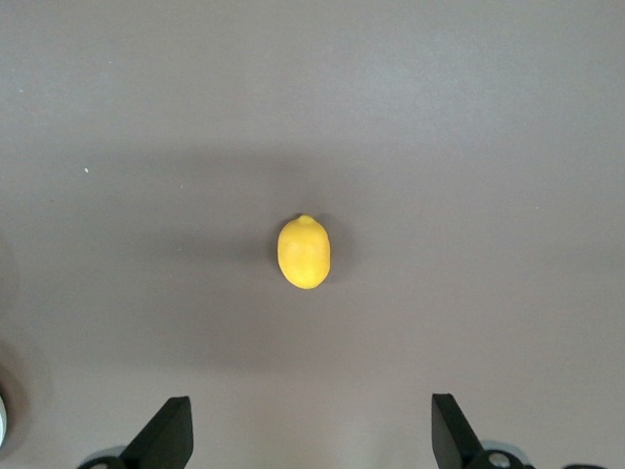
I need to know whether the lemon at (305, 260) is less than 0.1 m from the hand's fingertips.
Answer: no
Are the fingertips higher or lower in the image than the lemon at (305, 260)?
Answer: lower
